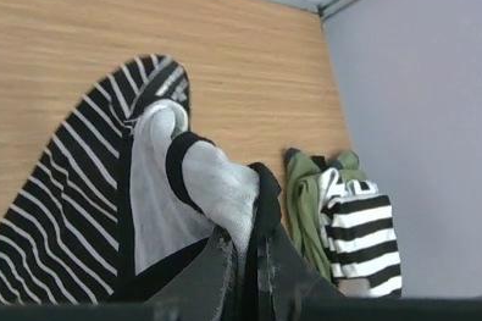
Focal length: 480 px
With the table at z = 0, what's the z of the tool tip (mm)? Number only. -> 388
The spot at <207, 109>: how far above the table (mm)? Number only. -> 0
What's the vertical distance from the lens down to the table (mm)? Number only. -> 499
